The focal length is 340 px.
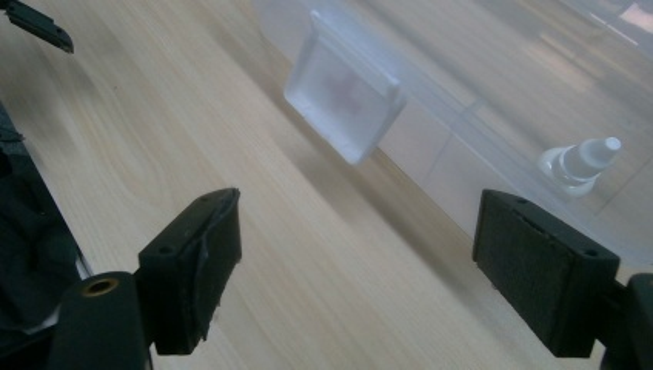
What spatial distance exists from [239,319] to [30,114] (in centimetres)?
25.5

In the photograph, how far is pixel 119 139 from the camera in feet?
0.886

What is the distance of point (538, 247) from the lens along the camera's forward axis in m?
0.075

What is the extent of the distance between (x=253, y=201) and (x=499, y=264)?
0.603ft

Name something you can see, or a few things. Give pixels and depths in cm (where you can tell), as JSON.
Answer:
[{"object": "small clear dropper bottle", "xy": [581, 162]}, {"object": "latch", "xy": [344, 96], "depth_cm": 18.4}, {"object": "box wall", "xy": [493, 99], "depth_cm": 25.5}]

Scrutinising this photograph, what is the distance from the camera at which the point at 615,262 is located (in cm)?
6.4

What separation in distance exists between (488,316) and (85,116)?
1.124 ft

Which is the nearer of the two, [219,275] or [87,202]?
[219,275]

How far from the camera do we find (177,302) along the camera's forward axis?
67mm

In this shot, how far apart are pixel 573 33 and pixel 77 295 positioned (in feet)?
1.153

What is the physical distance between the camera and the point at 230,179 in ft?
0.822

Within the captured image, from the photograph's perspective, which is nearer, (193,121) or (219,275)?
(219,275)

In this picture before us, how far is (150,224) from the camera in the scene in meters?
0.245

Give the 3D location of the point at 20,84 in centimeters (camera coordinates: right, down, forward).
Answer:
(-27.1, -8.9, 29.6)

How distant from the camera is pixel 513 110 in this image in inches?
9.85

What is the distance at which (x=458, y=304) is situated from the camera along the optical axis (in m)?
0.211

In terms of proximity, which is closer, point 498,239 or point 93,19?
point 498,239

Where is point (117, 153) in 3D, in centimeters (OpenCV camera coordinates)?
(-16.6, -2.5, 26.6)
